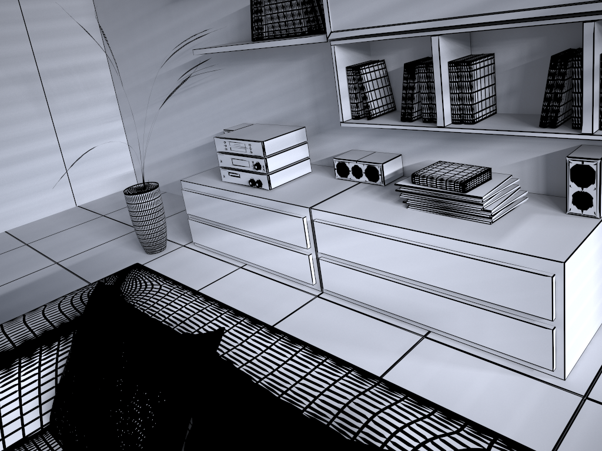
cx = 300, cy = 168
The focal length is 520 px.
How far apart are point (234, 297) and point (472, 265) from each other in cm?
127

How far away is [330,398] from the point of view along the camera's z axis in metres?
1.07

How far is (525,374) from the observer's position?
6.00 feet

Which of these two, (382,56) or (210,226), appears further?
(210,226)

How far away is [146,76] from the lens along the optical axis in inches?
168

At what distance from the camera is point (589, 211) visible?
1.91 metres

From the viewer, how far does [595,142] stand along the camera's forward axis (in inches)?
78.7

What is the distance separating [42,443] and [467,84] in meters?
1.87

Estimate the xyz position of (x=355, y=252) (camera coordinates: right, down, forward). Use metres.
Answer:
(0.24, 0.37, 2.28)

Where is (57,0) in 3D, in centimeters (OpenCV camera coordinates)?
(-203, -140, 432)

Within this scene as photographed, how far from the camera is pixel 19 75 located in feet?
13.7

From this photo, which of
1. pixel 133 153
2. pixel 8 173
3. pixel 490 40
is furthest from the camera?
pixel 133 153

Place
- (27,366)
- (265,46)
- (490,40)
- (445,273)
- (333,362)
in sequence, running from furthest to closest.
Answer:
1. (265,46)
2. (490,40)
3. (445,273)
4. (27,366)
5. (333,362)

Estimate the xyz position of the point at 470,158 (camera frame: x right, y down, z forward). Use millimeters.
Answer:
(782, -45, 2398)

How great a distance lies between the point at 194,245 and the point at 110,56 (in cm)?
220

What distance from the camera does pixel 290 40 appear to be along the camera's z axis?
102 inches

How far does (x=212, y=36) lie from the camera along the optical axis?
3.49 metres

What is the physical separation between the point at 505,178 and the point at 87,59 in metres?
3.76

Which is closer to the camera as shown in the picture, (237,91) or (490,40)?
(490,40)

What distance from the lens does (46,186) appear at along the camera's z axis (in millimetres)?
4404

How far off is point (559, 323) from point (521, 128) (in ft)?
2.28

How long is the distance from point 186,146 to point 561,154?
9.33ft

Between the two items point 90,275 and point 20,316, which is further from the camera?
point 90,275
